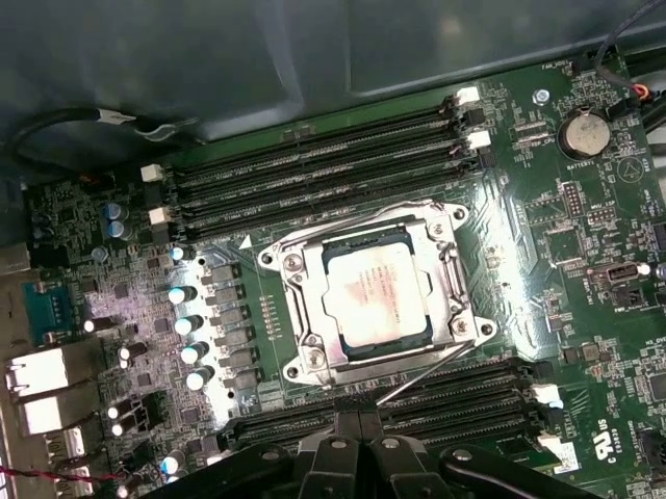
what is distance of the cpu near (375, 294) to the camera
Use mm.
190 mm
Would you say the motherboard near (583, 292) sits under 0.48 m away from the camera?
Yes
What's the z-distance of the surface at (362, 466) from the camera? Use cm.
10.8 cm
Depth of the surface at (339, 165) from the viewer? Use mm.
200 mm
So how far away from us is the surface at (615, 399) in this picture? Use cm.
19.1 cm
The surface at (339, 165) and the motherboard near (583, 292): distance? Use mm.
130 mm
